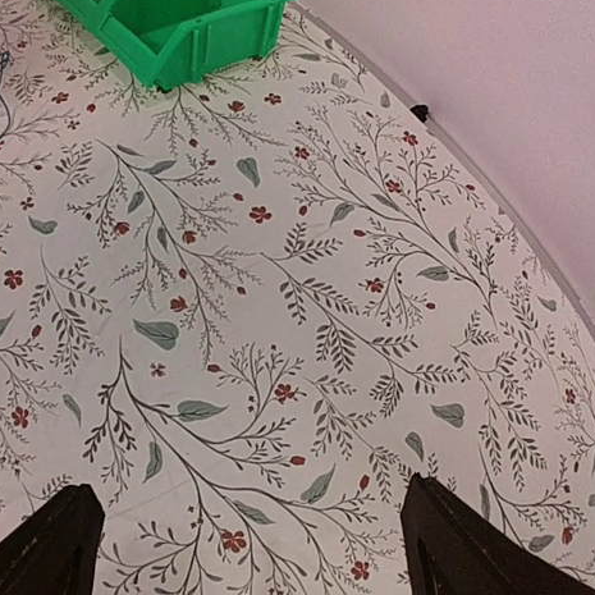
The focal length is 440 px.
**how far forward must the claw go to be level with the green bin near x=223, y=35**
About 373 millimetres

**In the eye-in-hand camera, how far vertically is the green bin from the gripper's approach line?**
Up by 145 millimetres

**State whether the green bin appears left or right of the gripper.**
Left

